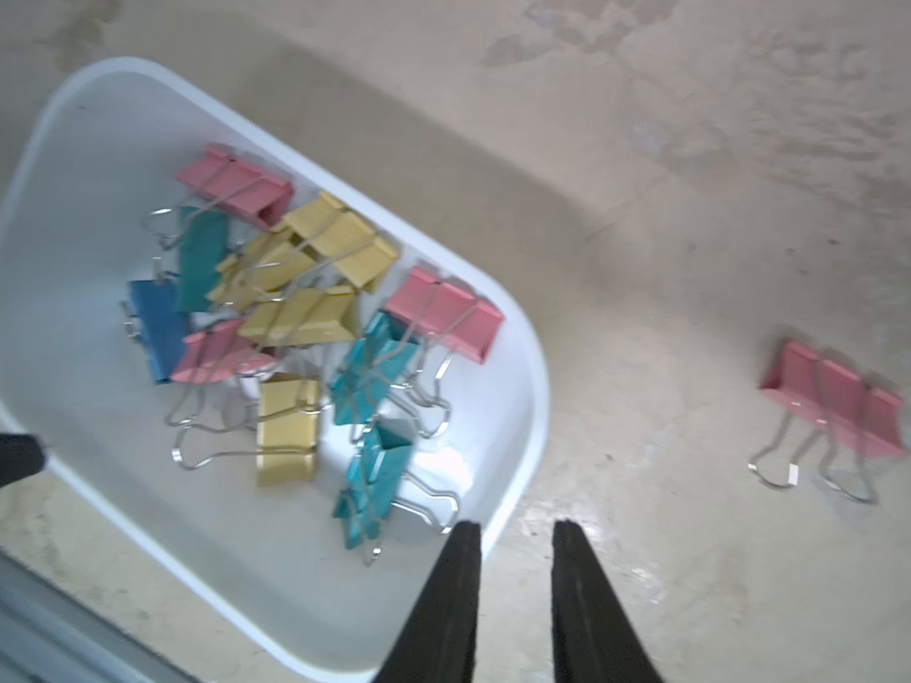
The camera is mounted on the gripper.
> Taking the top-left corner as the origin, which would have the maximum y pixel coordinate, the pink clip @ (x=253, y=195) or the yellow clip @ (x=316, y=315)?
the yellow clip
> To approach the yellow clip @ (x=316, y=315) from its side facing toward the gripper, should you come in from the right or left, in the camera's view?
right
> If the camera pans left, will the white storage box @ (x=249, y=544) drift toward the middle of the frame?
yes
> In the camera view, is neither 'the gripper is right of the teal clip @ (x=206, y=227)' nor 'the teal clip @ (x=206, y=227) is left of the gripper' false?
yes
